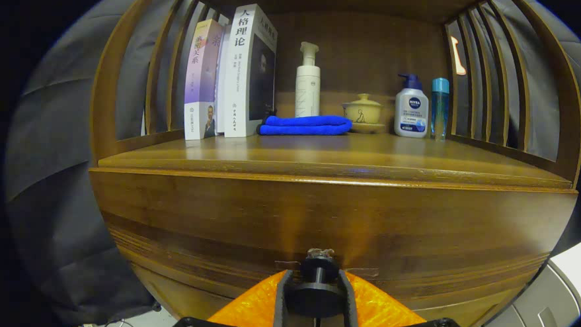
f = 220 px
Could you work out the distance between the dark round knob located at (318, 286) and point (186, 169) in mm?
129 millimetres

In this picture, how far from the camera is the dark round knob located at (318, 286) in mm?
99 millimetres

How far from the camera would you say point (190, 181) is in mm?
145 millimetres

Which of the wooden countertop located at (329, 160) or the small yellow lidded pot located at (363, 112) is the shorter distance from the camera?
the wooden countertop

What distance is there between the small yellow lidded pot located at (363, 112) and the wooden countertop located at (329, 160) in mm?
254 millimetres

